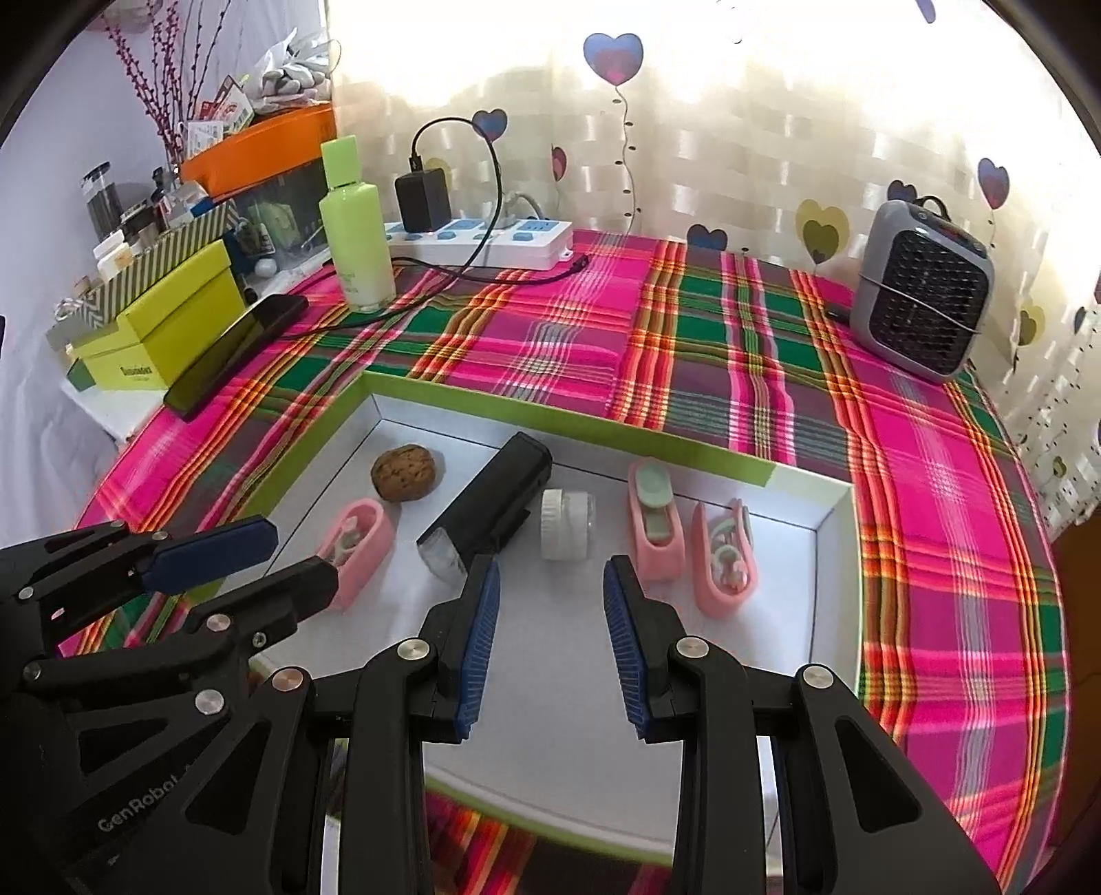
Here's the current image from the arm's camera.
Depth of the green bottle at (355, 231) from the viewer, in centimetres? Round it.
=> Roughly 27 centimetres.
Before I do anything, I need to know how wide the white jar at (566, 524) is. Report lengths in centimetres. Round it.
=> Roughly 2 centimetres.
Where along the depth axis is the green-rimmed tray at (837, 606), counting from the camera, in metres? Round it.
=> Roughly 0.13 metres.
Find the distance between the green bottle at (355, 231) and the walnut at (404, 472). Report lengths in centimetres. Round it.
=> Roughly 23 centimetres.
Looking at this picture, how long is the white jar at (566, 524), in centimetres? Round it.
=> Roughly 3 centimetres.
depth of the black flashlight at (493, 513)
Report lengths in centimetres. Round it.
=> Roughly 16 centimetres.
